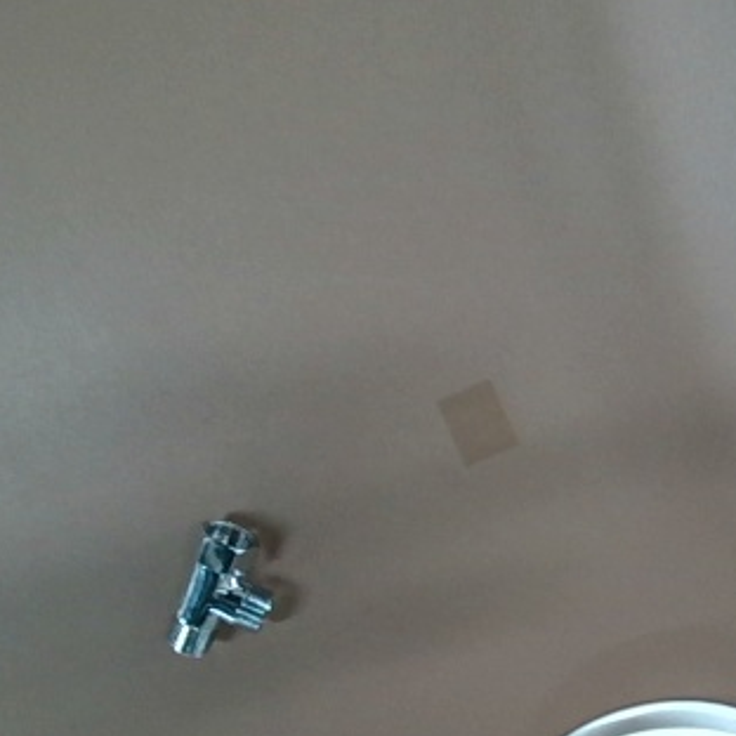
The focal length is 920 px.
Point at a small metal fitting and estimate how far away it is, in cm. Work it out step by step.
Pixel: (215, 590)
Edge pixels: (188, 582), (273, 611)
Apparent size = sqrt((273 - 188)^2 + (611 - 582)^2) = 90 px
True size ≈ 3.7 cm
Depth = focal length * true size / apparent size = 920 * 3.7 / 90 = 37.8 cm
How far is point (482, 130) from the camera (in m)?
0.35
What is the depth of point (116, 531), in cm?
39.6
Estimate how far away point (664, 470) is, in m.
0.38
